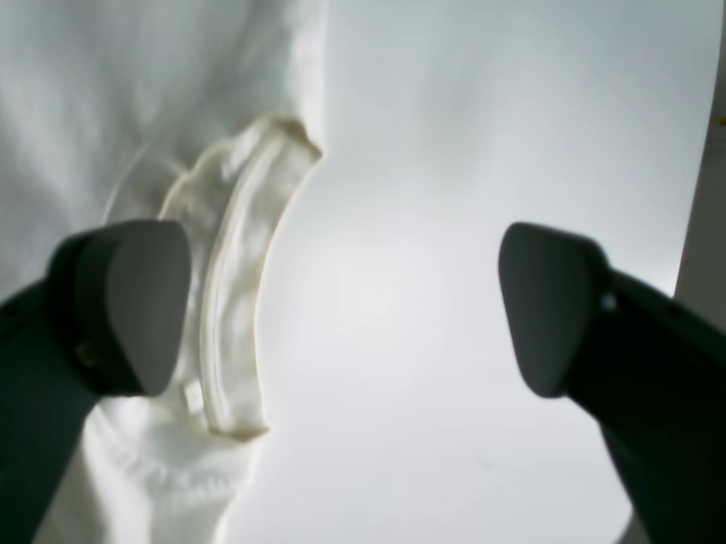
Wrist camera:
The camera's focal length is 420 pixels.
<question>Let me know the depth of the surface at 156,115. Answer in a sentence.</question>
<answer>From where the picture was taken, the surface at 156,115 is about 20.3 cm away.</answer>
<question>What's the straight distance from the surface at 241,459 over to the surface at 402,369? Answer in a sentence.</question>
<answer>The Euclidean distance from the surface at 241,459 to the surface at 402,369 measures 12.1 cm.</answer>
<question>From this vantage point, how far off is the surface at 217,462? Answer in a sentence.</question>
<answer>The distance between the lens and the surface at 217,462 is 23.9 cm.</answer>
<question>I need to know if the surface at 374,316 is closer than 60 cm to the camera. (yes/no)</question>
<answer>Yes</answer>
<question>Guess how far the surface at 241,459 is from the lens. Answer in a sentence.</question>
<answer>From the lens, the surface at 241,459 is about 24.6 cm away.</answer>
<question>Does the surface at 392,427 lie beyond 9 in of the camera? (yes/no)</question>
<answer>Yes</answer>
